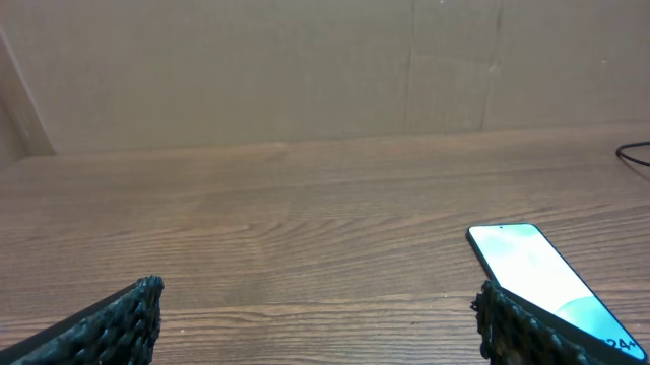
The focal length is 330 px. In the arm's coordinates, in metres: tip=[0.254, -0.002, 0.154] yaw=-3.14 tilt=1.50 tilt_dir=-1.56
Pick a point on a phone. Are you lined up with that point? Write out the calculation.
Phone: pixel (524, 264)
Going straight down, the gripper lands: below the image
Error right in the image ≈ 0.186 m
Error up in the image ≈ 0.169 m
Image right, in the arm's axes = (cos(yaw), sin(yaw)) = (cos(-3.14), sin(-3.14)) = (-1.000, -0.002)
Image up, in the arm's axes = (-sin(yaw), cos(yaw)) = (0.002, -1.000)
Move = error right * image right + error up * image up = 0.186 * (-1.000, -0.002) + 0.169 * (0.002, -1.000) = (-0.186, -0.169) m
Goal = tip + move = (0.254, -0.002) + (-0.186, -0.169) = (0.068, -0.171) m
Distance to move = sqrt((-0.186)^2 + (-0.169)^2) = 0.251 m
Lined up (within 0.02 m)? 0.251 >= 0.02, so no
